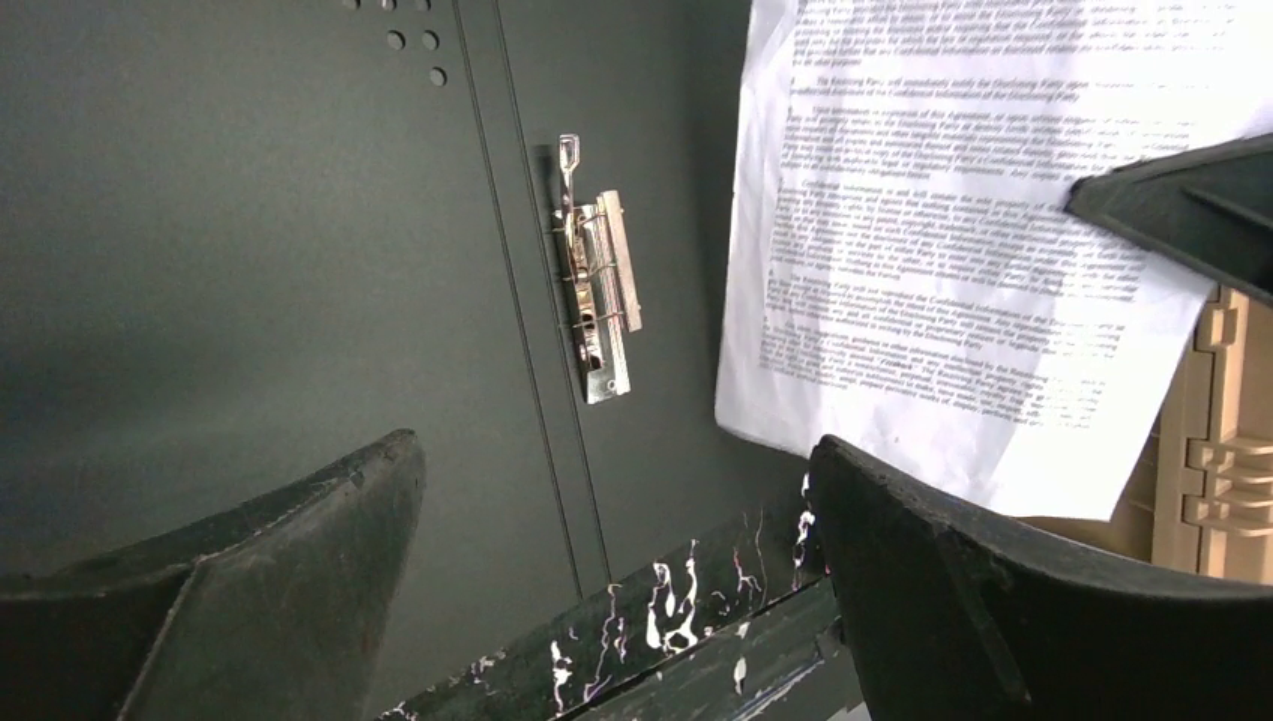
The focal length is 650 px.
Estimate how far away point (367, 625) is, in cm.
11.8
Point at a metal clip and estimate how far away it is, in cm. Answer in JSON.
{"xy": [598, 278], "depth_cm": 32.0}
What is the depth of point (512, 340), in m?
0.311
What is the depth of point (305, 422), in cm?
26.0
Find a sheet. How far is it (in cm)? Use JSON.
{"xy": [957, 331], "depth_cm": 29.5}
